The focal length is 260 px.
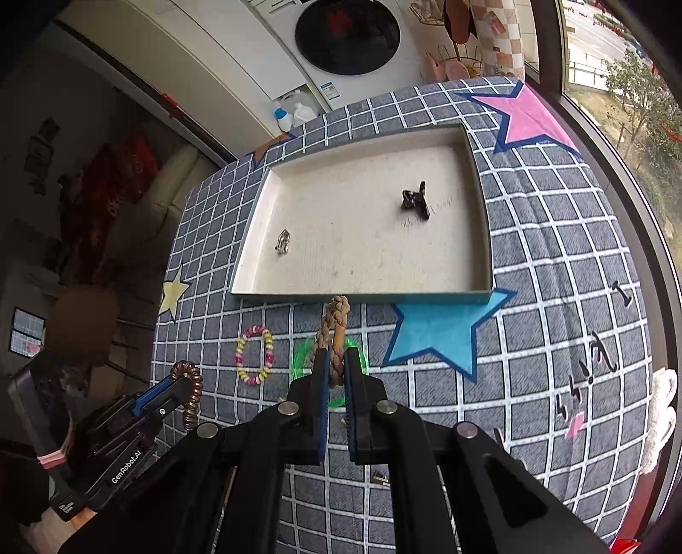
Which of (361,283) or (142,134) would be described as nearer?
(361,283)

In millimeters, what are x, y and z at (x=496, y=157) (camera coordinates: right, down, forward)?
(193, -159, 238)

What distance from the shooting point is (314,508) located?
0.690ft

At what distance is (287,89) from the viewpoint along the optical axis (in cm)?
112.3

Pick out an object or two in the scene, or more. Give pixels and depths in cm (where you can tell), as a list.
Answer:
- black trinket [416, 199]: 25.1 cm
- green bangle [303, 354]
- pink-yellow bead bracelet [254, 355]
- braided brown bracelet [335, 320]
- copper coil hair tie [196, 393]
- silver trinket [283, 241]: 33.4 cm

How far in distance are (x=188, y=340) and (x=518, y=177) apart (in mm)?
522

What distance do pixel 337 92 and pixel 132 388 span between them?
2.331 meters

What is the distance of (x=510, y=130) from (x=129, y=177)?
1964 mm

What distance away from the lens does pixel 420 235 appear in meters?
0.253

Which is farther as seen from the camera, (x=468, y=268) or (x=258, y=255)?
(x=258, y=255)

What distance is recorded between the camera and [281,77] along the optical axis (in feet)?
3.401

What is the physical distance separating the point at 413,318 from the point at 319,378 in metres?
0.163

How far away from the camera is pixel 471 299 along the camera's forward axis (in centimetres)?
19.9

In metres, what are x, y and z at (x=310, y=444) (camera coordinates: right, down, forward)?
(-0.006, 0.042, 0.063)

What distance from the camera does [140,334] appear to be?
1.594 metres

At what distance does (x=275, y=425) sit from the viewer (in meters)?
0.066

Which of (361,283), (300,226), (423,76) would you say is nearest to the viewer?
(361,283)

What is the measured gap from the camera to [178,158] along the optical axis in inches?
41.11
